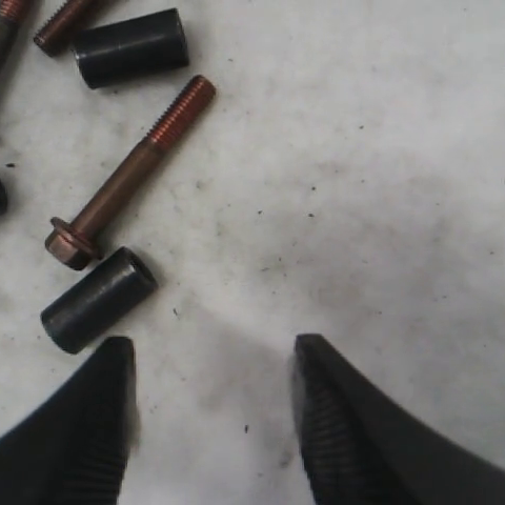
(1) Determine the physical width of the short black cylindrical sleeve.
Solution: 0.017 meters
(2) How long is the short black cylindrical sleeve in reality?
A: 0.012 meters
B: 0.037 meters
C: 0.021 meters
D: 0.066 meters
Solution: B
